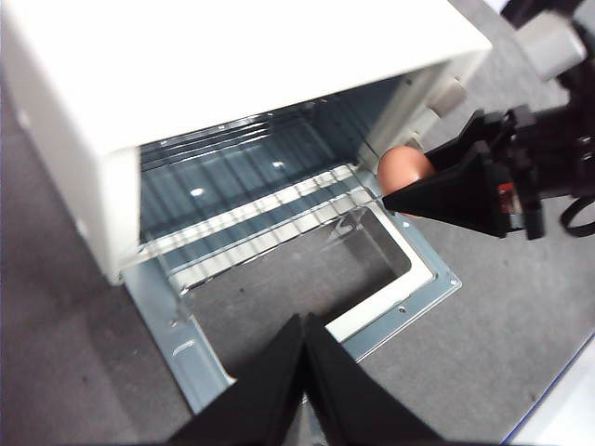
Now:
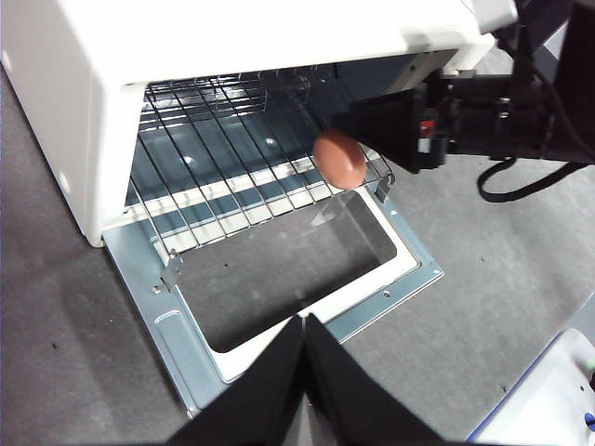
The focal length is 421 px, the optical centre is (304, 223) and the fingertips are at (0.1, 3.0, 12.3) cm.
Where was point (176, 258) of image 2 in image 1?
[188, 293]
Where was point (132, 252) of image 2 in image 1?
[149, 287]
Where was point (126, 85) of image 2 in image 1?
[116, 150]
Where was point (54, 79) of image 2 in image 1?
[60, 142]
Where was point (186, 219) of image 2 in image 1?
[199, 251]
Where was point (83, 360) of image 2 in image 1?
[111, 391]
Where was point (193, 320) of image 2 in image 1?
[209, 348]
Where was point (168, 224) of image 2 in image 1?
[182, 258]
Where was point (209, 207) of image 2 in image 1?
[221, 237]
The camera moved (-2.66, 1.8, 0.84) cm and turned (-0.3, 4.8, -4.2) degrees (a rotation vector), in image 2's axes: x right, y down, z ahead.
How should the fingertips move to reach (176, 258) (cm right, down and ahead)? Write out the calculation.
Match in image 1: (188, 293)
Lens distortion: small
Without the rotation = (188, 293) rotated by (0.3, -4.8, 4.2) degrees = (144, 282)
Shift in x = 144 - 176 = -32 px
Pixels from centre = 144 - 304 = -160 px
Depth = (focal length · move right - pixels from centre · move ahead) / shift = (421 · (-2.66) - (-160) · 0.84) / (-32) = (-1119.86 - (-134.4)) / (-32) = -985.46 / (-32) = 30.8 cm
Right of the camera = (x - centre x) · depth / focal length = (176 - 304) · 30.8 / 421 = -9.4 cm
Down from the camera = (y - centre y) · depth / focal length = (258 - 223) · 30.8 / 421 = 2.6 cm
From the fingertips = (right, down, depth) - fingertips = (-9.4, 2.6, 30.8) - (0.1, 3.0, 12.3) = (-9.5, -0.4, 18.5) cm
Between the fingers? no
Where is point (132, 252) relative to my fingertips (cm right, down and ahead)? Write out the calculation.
Match in image 1: (149, 287)
Lens distortion: small
Without the rotation = (149, 287) rotated by (0.3, -4.8, 4.2) degrees = (103, 274)
Shift in x = 103 - 132 = -29 px
Pixels from centre = 103 - 304 = -201 px
Depth = (focal length · move right - pixels from centre · move ahead) / shift = (421 · (-2.66) - (-201) · 0.84) / (-29) = (-1119.86 - (-168.84)) / (-29) = -951.02 / (-29) = 32.8 cm
Right of the camera = (x - centre x) · depth / focal length = (132 - 304) · 32.8 / 421 = -13.4 cm
Down from the camera = (y - centre y) · depth / focal length = (252 - 223) · 32.8 / 421 = 2.3 cm
From the fingertips = (right, down, depth) - fingertips = (-13.4, 2.3, 32.8) - (0.1, 3.0, 12.3) = (-13.5, -0.7, 20.5) cm
Between the fingers? no
